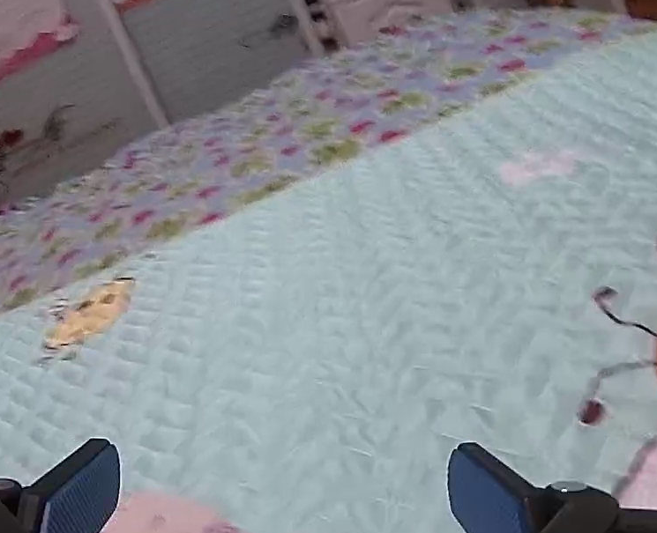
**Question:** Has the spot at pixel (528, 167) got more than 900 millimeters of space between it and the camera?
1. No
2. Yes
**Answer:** 1.

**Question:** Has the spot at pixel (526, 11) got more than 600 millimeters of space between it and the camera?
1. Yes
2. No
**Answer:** 1.

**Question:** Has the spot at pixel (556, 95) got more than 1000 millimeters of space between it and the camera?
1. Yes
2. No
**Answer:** 2.

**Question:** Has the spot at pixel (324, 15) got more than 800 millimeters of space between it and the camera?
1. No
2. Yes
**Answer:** 2.

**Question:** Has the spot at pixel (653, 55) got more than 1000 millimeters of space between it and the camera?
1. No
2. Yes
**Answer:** 1.

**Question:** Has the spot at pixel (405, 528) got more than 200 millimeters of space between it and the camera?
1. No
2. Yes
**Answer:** 1.

